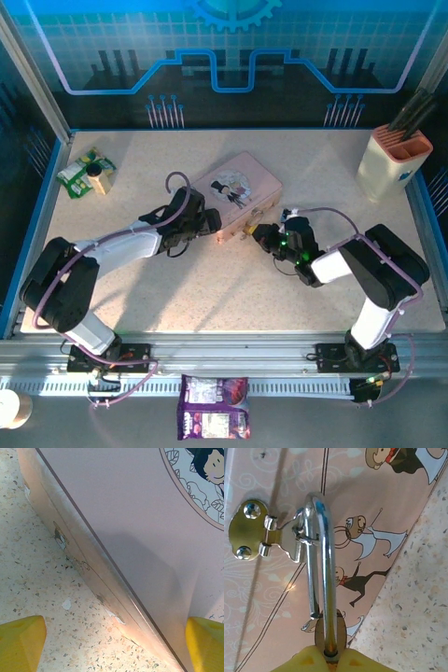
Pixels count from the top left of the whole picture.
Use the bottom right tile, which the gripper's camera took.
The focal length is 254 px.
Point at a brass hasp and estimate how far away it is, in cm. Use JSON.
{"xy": [255, 532], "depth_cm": 8.7}
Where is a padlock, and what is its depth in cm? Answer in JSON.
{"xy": [331, 636], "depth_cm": 8.6}
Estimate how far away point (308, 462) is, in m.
0.084
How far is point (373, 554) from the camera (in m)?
0.122
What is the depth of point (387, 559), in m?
0.127
